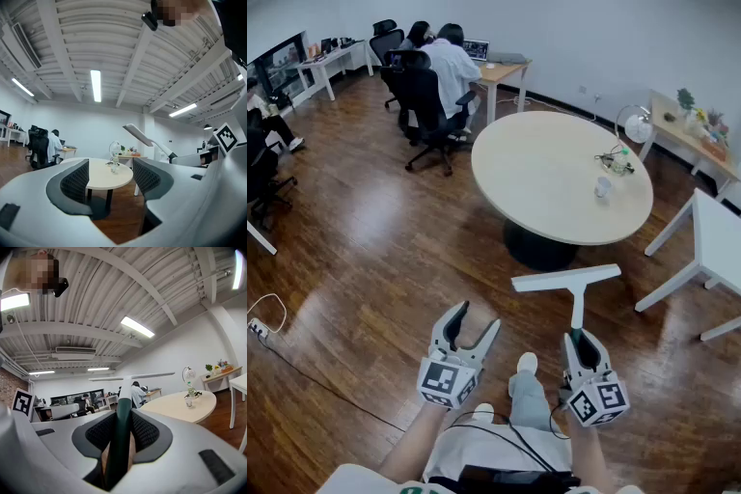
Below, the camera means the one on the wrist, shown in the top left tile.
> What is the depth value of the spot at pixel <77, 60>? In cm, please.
131.3 cm
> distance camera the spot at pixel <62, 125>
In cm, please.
254.2 cm
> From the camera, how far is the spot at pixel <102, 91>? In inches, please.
108.5 in
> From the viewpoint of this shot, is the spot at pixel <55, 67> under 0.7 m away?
no
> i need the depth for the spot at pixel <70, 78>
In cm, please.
160.6 cm
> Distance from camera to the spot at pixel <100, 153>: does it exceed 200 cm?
yes
